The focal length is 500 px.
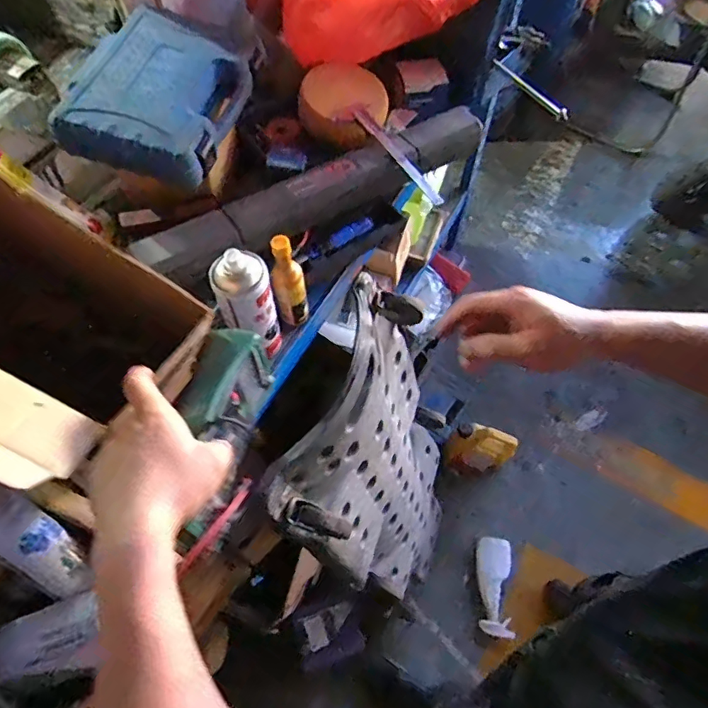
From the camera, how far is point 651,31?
83.62 inches

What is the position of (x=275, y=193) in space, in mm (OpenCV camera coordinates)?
(-113, -231, 725)

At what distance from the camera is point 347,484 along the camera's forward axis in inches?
31.11

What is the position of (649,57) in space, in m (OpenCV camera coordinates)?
(1.352, -1.355, 2.303)

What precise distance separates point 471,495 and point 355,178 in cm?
102.4

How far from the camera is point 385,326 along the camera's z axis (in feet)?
2.969

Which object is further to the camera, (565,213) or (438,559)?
(565,213)

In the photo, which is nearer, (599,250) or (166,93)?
(166,93)

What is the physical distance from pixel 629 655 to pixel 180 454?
1.046 ft

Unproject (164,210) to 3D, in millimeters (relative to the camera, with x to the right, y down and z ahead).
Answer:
(-277, -210, 737)

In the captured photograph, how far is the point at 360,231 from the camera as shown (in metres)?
0.771

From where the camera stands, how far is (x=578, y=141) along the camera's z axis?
239.3 cm

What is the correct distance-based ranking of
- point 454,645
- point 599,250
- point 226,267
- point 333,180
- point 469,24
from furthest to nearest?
point 599,250
point 454,645
point 469,24
point 333,180
point 226,267

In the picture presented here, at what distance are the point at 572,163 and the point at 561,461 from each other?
1.471 metres

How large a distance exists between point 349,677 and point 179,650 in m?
1.124

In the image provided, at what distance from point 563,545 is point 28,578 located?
4.330ft

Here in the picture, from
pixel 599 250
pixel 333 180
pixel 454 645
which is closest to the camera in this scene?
pixel 333 180

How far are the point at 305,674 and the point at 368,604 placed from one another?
223mm

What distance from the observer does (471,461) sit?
149.5cm

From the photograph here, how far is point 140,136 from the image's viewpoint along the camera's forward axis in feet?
2.038

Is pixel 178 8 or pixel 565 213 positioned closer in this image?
pixel 178 8

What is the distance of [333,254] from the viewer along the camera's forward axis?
0.769 meters

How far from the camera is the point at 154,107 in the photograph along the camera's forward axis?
0.647m
